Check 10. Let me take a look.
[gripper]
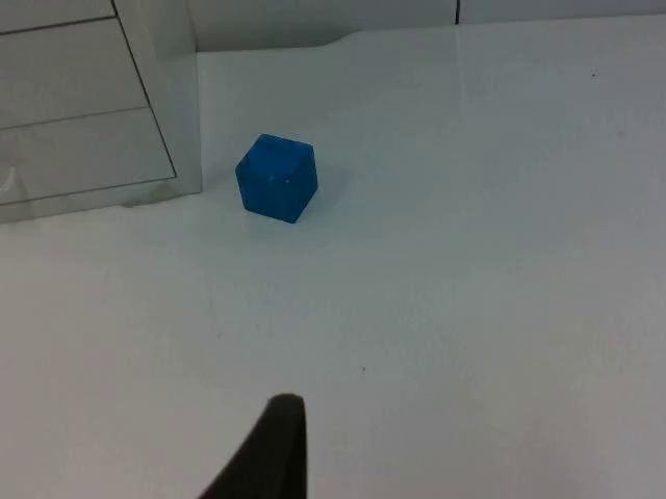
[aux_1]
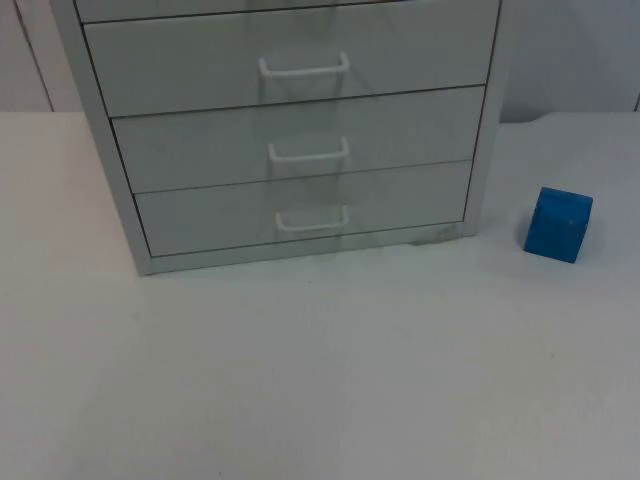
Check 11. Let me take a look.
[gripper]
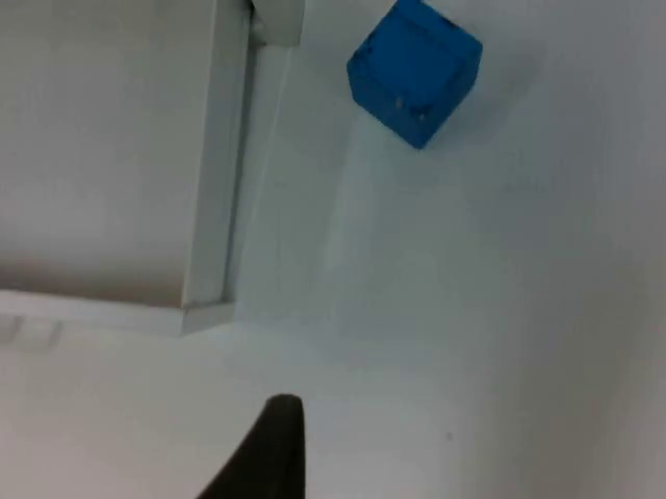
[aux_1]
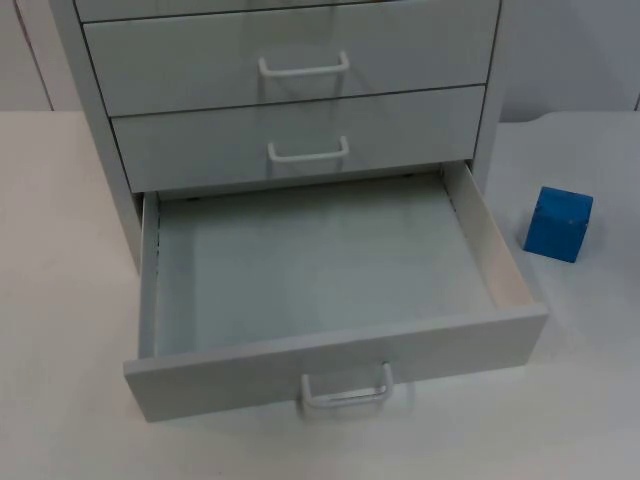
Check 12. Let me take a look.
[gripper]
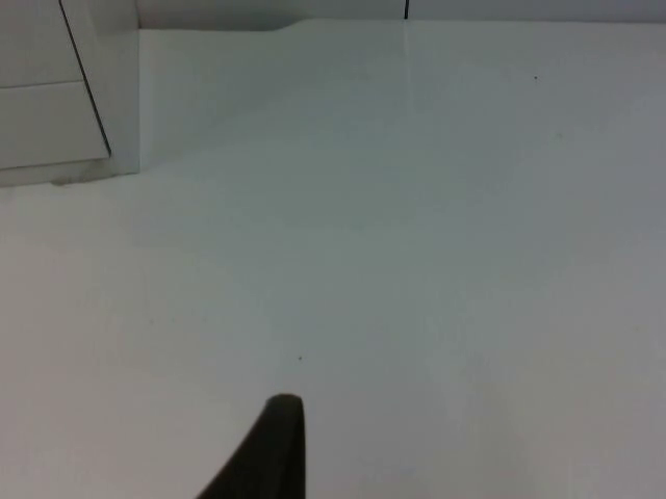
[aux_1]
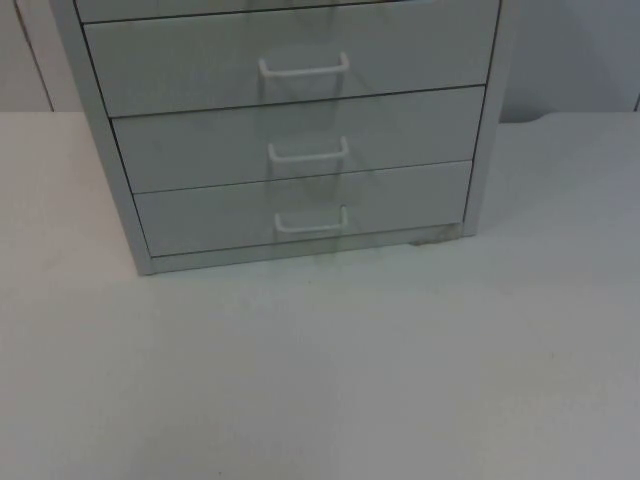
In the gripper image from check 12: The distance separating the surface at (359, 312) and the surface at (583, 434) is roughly 16.7 centimetres.
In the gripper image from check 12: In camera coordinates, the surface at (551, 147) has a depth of 58.2 centimetres.
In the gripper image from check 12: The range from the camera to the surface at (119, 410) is 40.9 centimetres.
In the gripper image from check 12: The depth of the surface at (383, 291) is 47.3 centimetres.
